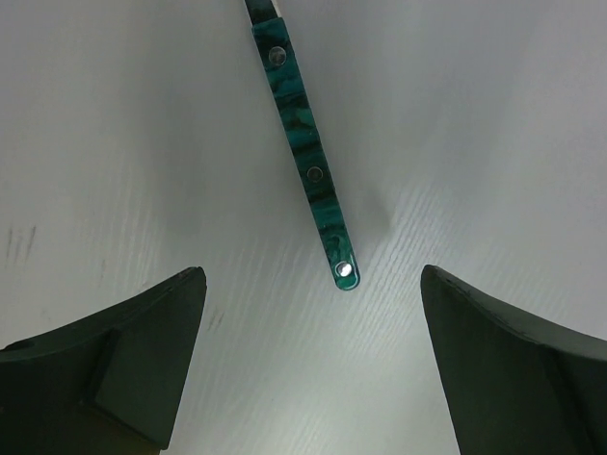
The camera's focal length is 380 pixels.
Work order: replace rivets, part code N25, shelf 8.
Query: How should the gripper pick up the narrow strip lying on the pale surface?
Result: Close the fingers across its narrow width.
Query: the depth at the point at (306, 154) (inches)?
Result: ~6.0 inches
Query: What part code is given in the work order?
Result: N25
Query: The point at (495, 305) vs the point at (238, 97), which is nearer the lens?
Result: the point at (495, 305)
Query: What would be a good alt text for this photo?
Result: A slim dark green strip with round studs lies on a pale surface between two black gripper fingers.
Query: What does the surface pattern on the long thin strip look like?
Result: It has a dark green, marbled pattern with darker bands across it.
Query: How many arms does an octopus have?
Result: Eight arms
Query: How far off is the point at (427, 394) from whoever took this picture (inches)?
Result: ~8.0 inches
